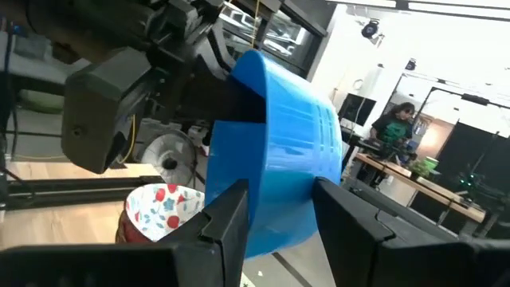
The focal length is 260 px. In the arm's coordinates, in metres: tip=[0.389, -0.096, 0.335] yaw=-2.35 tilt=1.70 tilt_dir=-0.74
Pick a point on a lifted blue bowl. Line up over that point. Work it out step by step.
Lifted blue bowl: at (279, 160)
Going straight down, the gripper lands at: (285, 189)
Offset right in the image ≈ -0.007 m
Offset up in the image ≈ -0.003 m
Image right, in the arm's axes = (cos(yaw), sin(yaw)) = (cos(-2.35), sin(-2.35)) = (-0.703, -0.711)
Image up, in the arm's axes = (-sin(yaw), cos(yaw)) = (0.711, -0.703)
Move = offset right × image right + offset up × image up = -0.007 × (-0.703, -0.711) + (-0.003) × (0.711, -0.703) = (0.003, 0.007) m
Goal = tip + move = (0.389, -0.096) + (0.003, 0.007) = (0.392, -0.089) m
Length of the move = √(0.003² + 0.007²) = 0.008 m
Lined up before moving (within 0.02 m)? 0.008 < 0.02, so yes
